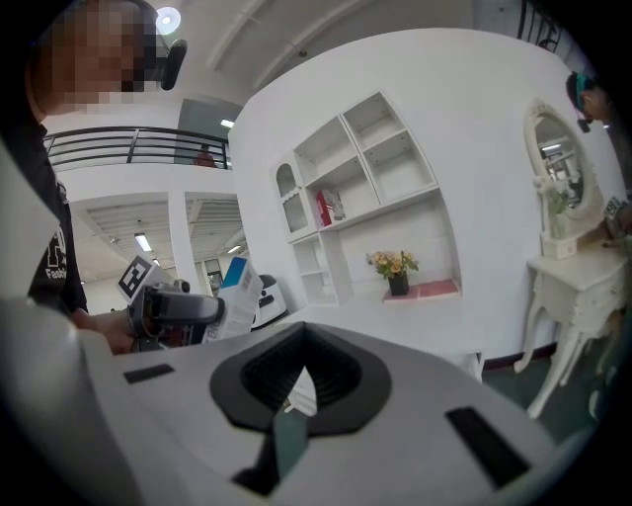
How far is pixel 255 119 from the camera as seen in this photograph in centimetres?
153.6

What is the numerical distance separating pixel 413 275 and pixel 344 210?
645 millimetres

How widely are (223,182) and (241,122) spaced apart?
3.368 feet

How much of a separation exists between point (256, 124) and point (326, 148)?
1306 millimetres

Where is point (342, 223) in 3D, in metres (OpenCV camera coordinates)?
(0.196, -0.176, 0.890)

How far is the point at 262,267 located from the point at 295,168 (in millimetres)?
1313

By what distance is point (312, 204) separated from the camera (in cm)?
97.0

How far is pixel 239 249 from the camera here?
5633 millimetres

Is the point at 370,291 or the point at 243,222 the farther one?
the point at 243,222

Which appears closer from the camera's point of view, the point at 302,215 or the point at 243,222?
the point at 302,215

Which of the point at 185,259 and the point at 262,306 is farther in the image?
the point at 185,259

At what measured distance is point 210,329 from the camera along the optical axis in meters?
0.118

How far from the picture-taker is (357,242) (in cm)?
104.3

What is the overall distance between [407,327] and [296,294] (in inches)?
46.12

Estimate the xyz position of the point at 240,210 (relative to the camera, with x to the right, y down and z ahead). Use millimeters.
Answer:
(-1027, -615, 2048)

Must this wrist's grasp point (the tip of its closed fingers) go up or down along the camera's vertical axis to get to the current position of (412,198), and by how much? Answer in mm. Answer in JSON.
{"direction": "up", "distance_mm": 317}

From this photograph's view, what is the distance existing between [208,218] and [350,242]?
297.8 centimetres

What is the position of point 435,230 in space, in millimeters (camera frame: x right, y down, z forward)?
(732, -127, 712)

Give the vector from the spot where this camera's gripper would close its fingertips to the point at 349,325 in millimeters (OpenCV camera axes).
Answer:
(195, 300, 560)

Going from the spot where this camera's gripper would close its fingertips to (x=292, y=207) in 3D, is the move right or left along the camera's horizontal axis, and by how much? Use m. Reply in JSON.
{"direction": "left", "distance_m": 0.121}

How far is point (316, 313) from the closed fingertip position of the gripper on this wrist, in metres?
0.894

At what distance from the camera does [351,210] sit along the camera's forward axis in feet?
3.389

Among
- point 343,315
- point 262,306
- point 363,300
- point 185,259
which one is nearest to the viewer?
point 343,315

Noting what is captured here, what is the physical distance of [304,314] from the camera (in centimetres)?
96.2

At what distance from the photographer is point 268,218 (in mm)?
1634

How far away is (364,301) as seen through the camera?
0.882 metres

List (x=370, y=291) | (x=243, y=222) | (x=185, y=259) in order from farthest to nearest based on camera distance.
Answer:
(x=243, y=222) > (x=185, y=259) > (x=370, y=291)
